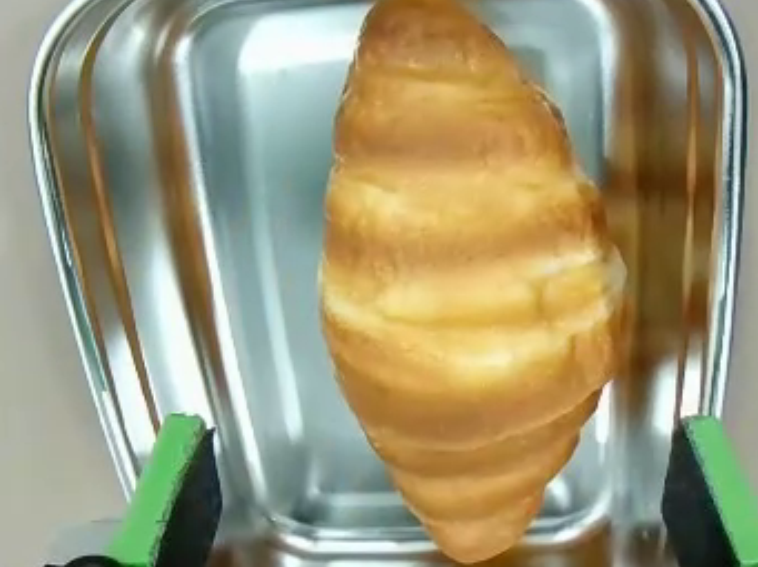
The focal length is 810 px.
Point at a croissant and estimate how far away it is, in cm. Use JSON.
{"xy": [461, 261], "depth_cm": 15.6}
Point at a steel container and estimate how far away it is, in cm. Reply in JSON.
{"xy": [94, 170], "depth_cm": 15.0}
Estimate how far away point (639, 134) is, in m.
0.18
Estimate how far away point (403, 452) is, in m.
0.17
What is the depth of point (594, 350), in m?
0.17
